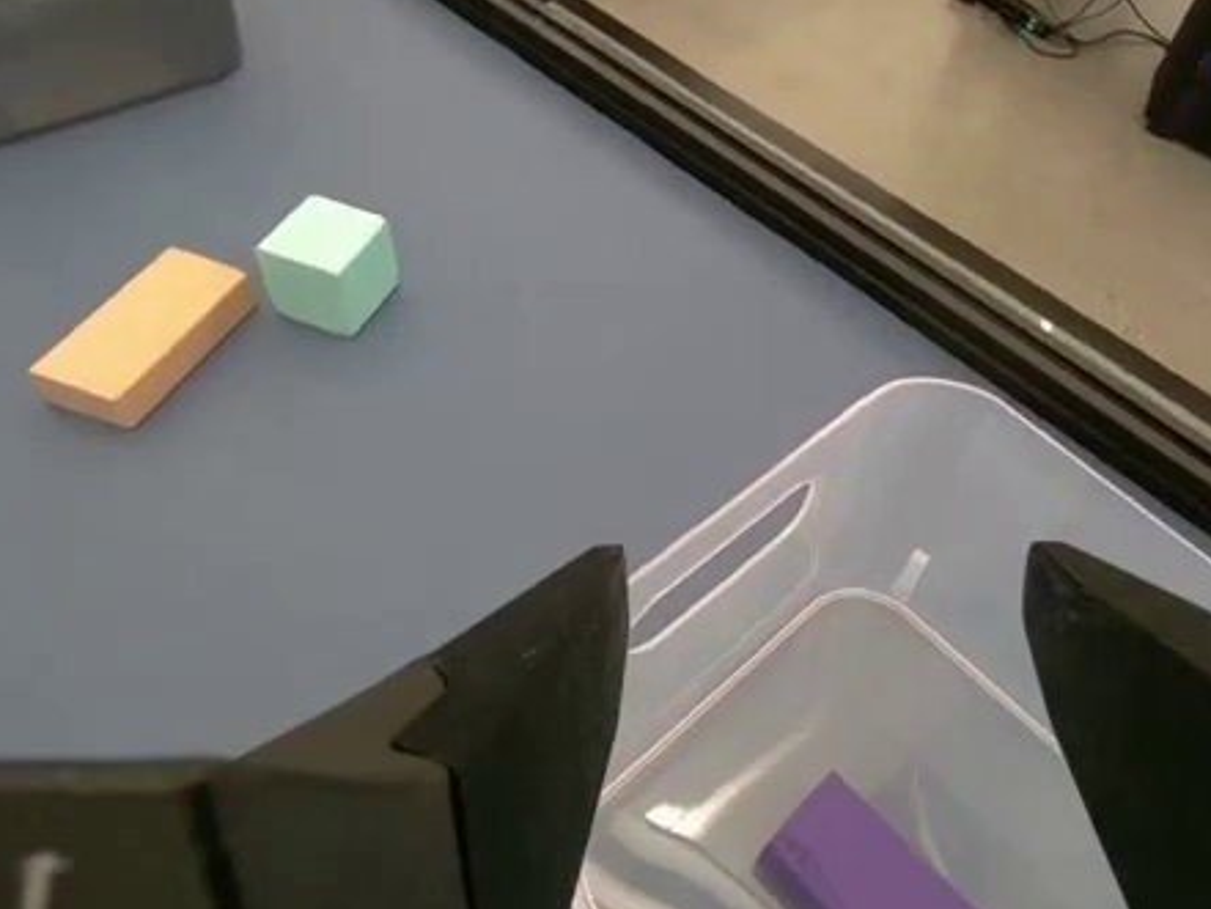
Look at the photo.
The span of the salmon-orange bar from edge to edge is 0.032 m.
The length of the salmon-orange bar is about 0.062 m.
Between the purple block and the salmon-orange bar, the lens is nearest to the purple block.
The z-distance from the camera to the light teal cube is 0.281 m.
